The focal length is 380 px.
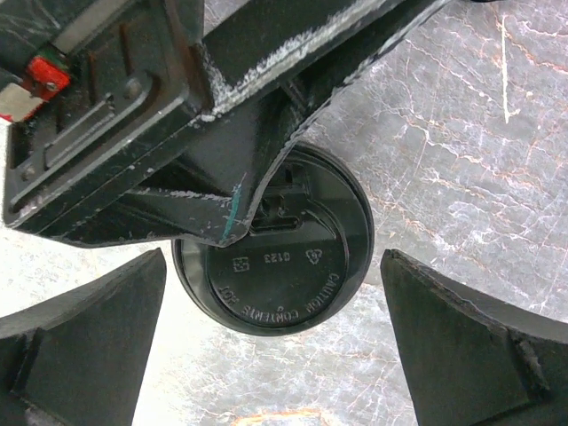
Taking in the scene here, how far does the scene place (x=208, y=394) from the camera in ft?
0.949

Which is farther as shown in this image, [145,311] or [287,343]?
[287,343]

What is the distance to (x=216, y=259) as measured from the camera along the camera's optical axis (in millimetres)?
157

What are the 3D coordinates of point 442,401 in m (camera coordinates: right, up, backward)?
(0.040, -0.048, -0.097)

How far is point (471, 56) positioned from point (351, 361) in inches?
9.19

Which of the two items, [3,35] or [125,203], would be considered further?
[125,203]

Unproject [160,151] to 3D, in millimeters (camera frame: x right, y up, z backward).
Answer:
(-23, 12, -72)

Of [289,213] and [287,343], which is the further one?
[287,343]

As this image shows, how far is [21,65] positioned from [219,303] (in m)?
0.111

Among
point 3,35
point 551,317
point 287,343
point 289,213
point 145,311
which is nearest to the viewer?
point 3,35

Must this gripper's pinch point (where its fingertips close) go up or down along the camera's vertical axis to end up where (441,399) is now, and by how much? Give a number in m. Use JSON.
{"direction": "down", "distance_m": 0.030}

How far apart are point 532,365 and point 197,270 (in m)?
0.121

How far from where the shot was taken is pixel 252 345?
0.284 metres

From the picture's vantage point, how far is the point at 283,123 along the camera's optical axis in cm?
9.4

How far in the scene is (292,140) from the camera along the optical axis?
0.094 metres

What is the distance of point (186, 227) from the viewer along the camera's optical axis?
0.122 meters

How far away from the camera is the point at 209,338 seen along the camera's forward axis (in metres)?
0.278

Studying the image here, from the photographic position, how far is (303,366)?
0.293 m

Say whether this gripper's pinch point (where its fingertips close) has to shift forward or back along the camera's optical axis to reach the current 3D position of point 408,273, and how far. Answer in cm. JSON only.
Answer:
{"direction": "back", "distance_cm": 2.9}

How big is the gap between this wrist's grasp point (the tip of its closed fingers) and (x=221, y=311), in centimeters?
3.6

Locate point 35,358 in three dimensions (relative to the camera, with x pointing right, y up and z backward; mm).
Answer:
(-45, -26, -68)

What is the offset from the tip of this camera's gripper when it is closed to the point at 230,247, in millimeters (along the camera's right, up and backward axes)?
(-18, 3, -8)

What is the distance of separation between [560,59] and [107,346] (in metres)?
0.315

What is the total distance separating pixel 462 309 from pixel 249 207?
0.224ft

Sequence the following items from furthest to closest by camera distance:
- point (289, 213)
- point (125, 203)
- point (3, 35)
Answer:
point (289, 213), point (125, 203), point (3, 35)

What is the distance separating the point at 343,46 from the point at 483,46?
0.745ft

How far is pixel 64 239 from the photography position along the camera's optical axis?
0.085 metres
